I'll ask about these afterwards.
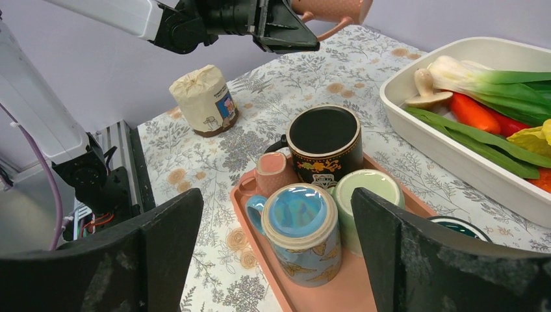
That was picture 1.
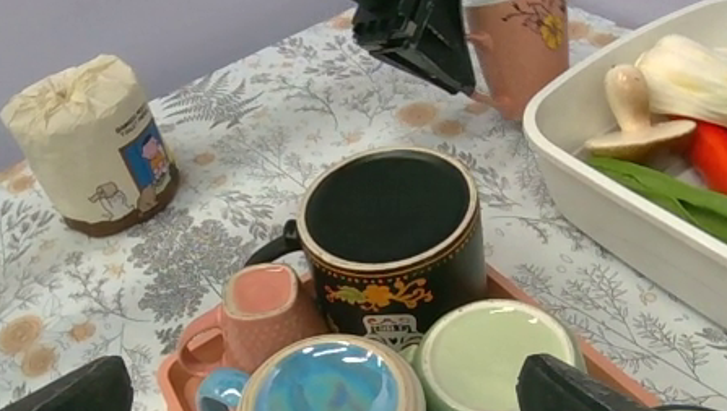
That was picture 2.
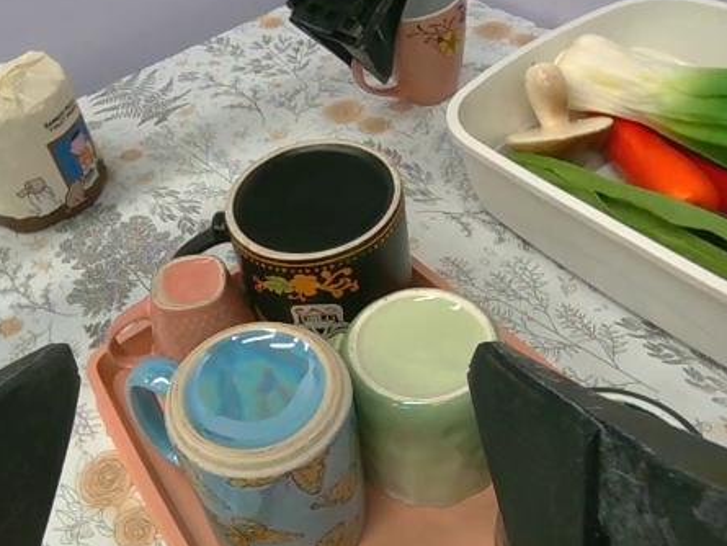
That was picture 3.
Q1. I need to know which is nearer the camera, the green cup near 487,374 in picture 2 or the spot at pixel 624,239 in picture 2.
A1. The green cup near 487,374 in picture 2.

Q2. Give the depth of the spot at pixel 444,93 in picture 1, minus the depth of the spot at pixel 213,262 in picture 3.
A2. 9.9 cm.

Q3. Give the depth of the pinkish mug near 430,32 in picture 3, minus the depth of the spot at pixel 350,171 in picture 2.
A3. 19.9 cm.

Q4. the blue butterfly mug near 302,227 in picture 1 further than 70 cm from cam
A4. No.

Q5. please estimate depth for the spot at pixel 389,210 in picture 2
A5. 39.4 cm.

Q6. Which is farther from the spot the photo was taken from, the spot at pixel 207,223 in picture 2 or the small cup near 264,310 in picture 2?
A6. The spot at pixel 207,223 in picture 2.

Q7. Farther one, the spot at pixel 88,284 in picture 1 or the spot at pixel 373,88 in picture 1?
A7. The spot at pixel 373,88 in picture 1.

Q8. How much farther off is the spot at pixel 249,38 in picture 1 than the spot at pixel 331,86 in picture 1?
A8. 13.6 cm.

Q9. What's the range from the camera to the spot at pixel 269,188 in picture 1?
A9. 39.2 cm.

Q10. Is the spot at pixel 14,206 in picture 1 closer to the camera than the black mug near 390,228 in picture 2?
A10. No.

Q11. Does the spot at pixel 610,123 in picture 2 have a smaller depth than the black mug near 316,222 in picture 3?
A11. No.

